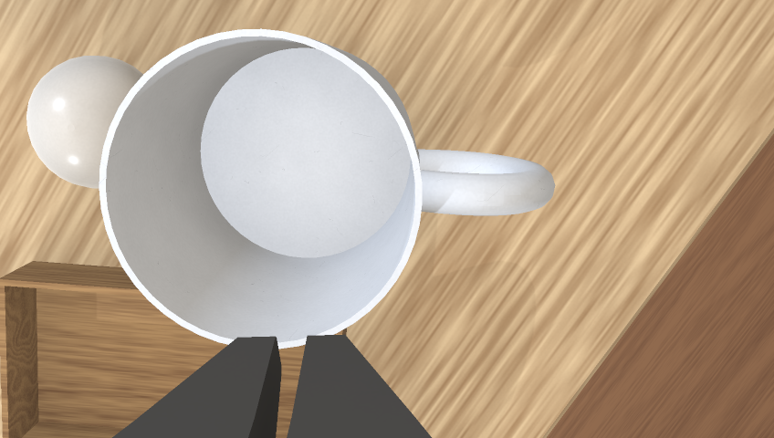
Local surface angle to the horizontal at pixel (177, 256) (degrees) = 90
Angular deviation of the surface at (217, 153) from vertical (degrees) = 90
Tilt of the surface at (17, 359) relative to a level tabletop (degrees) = 90
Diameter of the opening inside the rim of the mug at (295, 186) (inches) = 3
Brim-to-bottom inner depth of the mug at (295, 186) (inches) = 3
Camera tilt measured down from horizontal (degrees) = 79
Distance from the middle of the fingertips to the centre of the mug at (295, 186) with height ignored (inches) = 1
